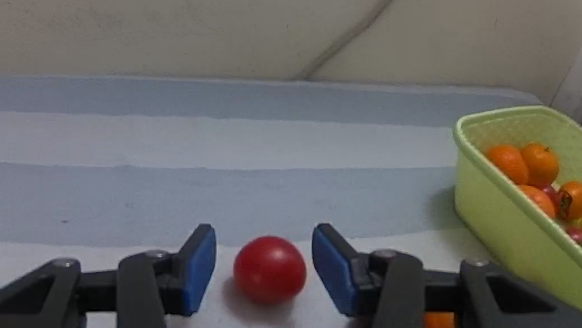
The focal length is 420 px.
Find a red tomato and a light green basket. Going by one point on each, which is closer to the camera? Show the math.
Red tomato: pixel (270, 271), depth ≈ 16.8 cm
Light green basket: pixel (524, 241), depth ≈ 19.7 cm
Compare the depths: 16.8 < 19.7
Closer: red tomato
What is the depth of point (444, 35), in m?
0.407
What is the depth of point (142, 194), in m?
0.220
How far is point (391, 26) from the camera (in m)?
0.384
